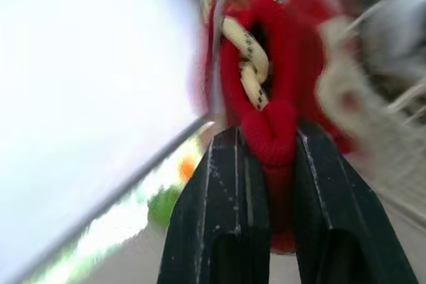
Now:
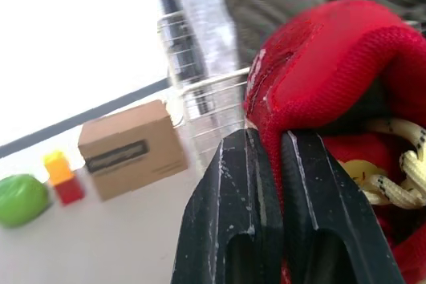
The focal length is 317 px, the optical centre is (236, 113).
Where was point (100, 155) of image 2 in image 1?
hidden
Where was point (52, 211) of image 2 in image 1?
hidden
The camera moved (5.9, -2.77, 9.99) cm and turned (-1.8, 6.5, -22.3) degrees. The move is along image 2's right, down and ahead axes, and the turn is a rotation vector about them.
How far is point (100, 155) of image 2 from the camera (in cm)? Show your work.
In image 1: hidden, so can't triangulate
Estimated depth ≈ 44.9 cm
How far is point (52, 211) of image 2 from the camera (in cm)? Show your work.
In image 1: hidden, so can't triangulate
Estimated depth ≈ 50.7 cm
